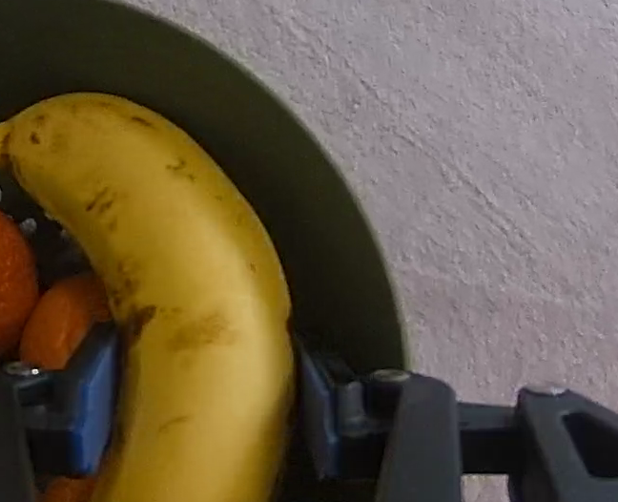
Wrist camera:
Along the viewing direction, how far away is the spot at 242,495?
1: 11.5 cm
2: 17.1 cm
=> 1
At what distance from the camera does the spot at 14,75 appear?
1: 28.4 cm
2: 45.5 cm
3: 72.9 cm
4: 17.7 cm
=> 4
How do the spot at 322,212 and the spot at 427,446 compare, which is closer to the camera?
1: the spot at 427,446
2: the spot at 322,212
=> 1
In this picture, how far from the camera is the spot at 319,282?
1: 15.4 cm
2: 28.5 cm
=> 1
